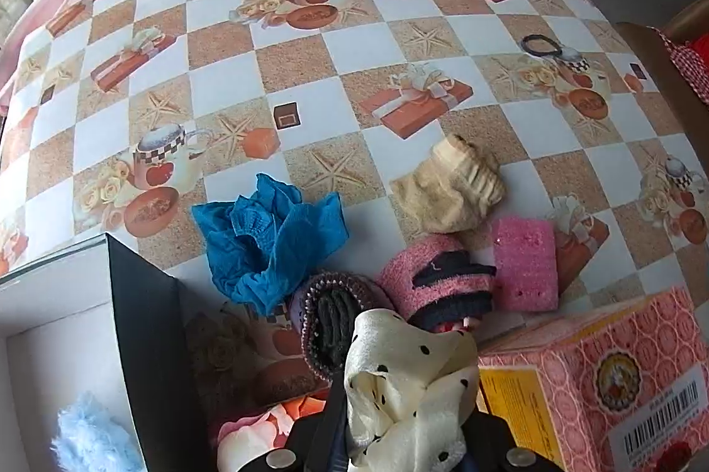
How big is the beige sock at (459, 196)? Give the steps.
Physical span ≈ 5.7 cm
Endpoints: (427, 157), (481, 221)
Span in the image = √((481 - 427)² + (221 - 157)²) = 84 px
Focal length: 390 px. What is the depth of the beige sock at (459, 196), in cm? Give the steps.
Distance from the camera = focal length · physical span / span in the image = 390 · 5.7 / 84 = 26.5 cm
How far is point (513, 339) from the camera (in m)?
0.218
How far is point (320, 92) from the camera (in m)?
0.293
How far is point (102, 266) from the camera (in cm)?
17.8
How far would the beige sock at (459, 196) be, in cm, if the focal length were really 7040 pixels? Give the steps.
Distance from the camera = focal length · physical span / span in the image = 7040 · 5.7 / 84 = 477.7 cm
